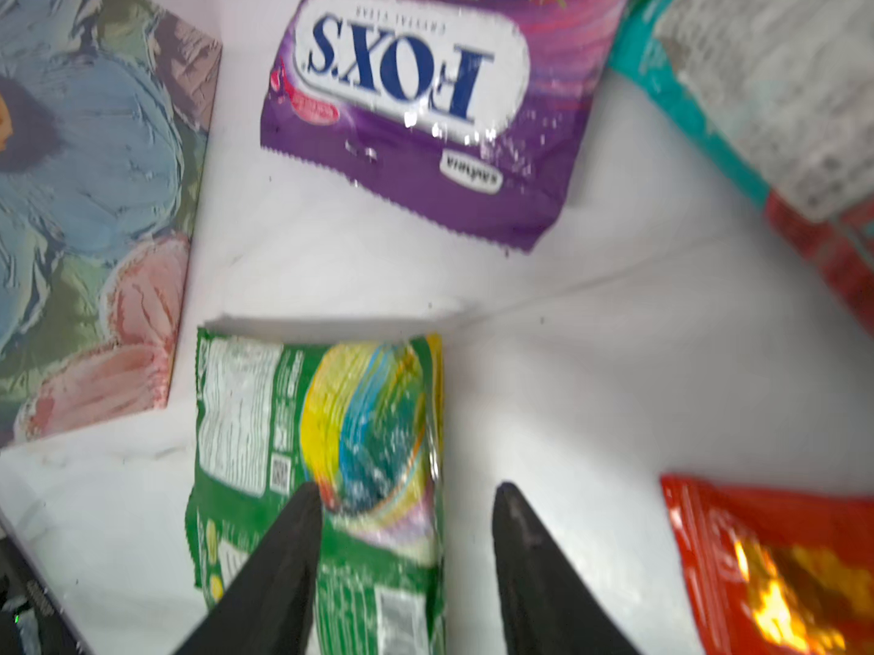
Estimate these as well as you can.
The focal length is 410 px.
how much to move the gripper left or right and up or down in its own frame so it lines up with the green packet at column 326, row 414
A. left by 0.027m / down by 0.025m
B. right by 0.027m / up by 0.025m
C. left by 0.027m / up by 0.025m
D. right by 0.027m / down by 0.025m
A. left by 0.027m / down by 0.025m
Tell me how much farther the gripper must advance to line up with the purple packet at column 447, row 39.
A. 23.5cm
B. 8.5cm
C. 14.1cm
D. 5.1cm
B. 8.5cm
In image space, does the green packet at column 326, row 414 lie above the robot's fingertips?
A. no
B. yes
B. yes
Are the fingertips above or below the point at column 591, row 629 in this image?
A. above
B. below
A. above
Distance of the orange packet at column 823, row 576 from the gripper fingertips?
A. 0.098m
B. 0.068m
A. 0.098m
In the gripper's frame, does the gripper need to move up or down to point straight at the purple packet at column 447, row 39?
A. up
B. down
A. up
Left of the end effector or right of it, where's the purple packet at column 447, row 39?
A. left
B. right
B. right
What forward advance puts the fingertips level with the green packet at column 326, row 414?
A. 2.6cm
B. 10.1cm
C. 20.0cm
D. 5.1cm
D. 5.1cm
